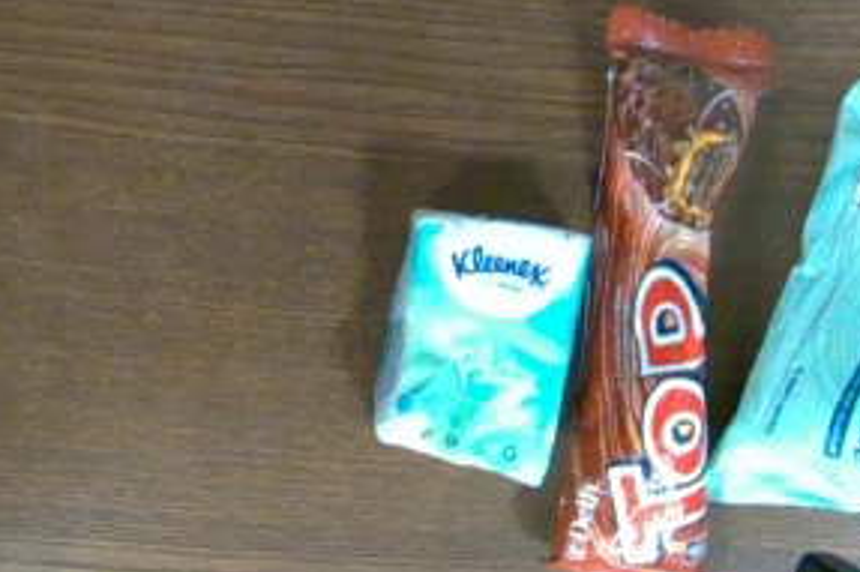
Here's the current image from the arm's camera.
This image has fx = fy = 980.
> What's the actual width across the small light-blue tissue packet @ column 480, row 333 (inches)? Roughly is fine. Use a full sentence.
A grasp on the small light-blue tissue packet @ column 480, row 333 requires a jaw opening of about 2 in.
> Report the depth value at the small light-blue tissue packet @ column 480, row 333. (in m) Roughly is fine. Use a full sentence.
From where the picture was taken, the small light-blue tissue packet @ column 480, row 333 is about 0.29 m away.
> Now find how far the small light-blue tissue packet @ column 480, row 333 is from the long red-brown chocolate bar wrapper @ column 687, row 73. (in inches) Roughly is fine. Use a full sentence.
In the real scene, the long red-brown chocolate bar wrapper @ column 687, row 73 and the small light-blue tissue packet @ column 480, row 333 are separated by 4 in, point to point.
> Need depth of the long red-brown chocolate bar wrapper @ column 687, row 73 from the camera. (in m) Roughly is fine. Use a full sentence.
Relative to the camera, the long red-brown chocolate bar wrapper @ column 687, row 73 sits at a depth of 0.28 m.
